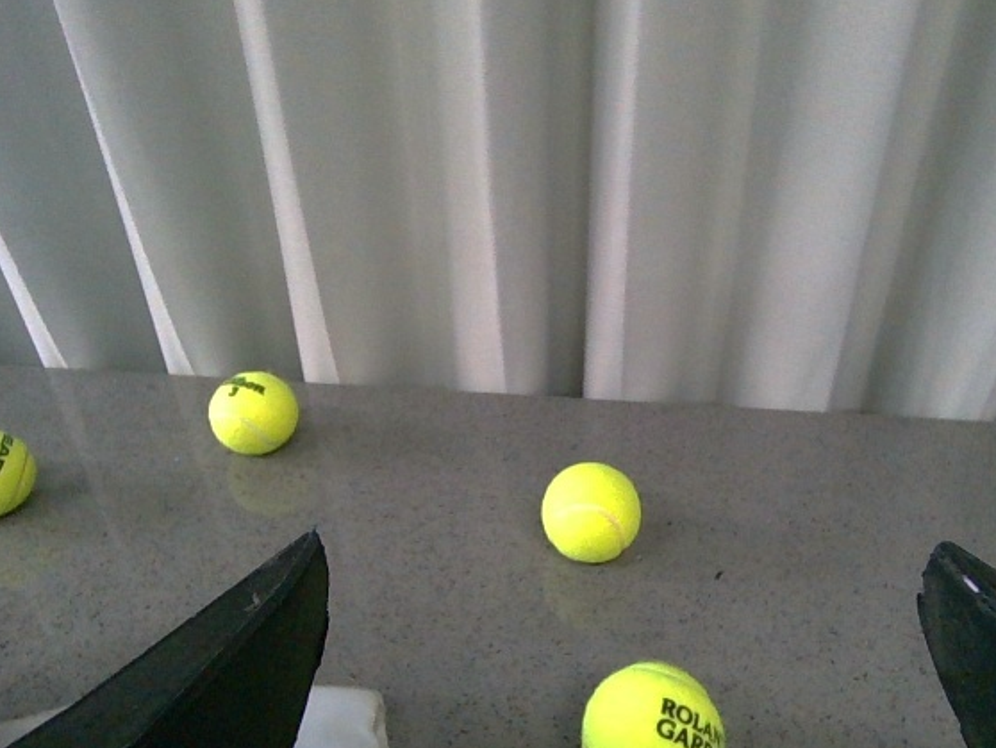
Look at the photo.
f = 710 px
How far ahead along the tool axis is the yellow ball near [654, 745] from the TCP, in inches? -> 4.7 inches
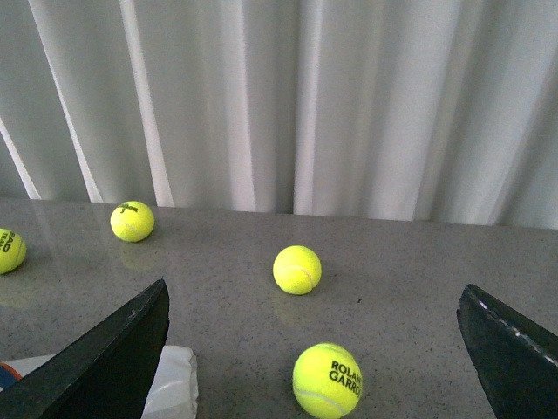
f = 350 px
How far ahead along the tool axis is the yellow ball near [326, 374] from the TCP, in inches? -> 5.0 inches
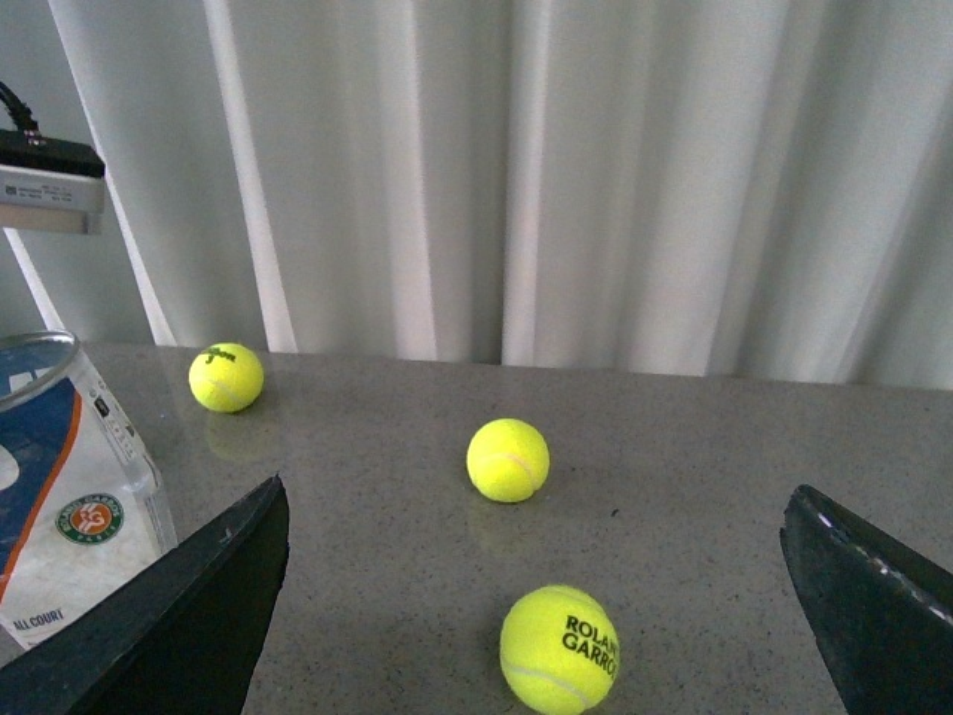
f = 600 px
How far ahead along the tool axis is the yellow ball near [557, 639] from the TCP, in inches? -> 5.0 inches
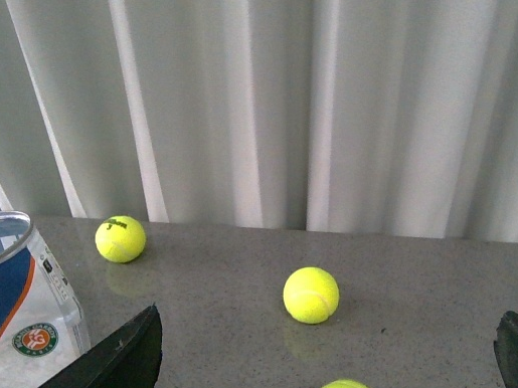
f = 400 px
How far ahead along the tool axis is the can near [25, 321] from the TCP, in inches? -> 4.4 inches
